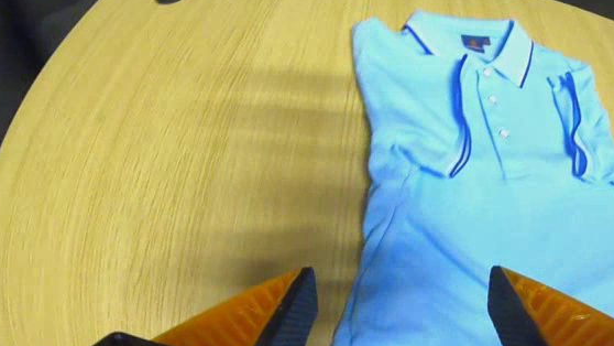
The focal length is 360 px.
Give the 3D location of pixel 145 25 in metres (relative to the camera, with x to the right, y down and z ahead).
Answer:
(-0.236, -0.212, 0.409)

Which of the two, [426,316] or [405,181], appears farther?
[405,181]

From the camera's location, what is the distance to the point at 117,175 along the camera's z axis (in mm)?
309

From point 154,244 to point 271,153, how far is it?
0.460 feet

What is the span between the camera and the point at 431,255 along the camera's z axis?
265 mm

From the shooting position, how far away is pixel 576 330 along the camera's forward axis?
7.7cm

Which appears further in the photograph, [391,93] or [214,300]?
[391,93]

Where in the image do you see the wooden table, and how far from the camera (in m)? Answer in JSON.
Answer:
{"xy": [173, 169], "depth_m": 0.312}

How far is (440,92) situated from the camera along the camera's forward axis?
0.339 meters

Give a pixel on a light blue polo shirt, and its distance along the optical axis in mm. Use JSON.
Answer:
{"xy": [493, 214], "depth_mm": 275}

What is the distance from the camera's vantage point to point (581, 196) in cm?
27.7

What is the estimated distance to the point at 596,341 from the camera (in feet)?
0.220

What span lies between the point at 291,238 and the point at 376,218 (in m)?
0.072

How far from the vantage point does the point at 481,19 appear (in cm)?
41.3

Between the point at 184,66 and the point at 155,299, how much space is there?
0.272m

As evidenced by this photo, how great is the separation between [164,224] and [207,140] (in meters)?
0.097

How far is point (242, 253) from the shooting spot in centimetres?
27.7

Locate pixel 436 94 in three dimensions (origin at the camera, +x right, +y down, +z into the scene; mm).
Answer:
(132, -93, 336)

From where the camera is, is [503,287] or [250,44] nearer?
[503,287]
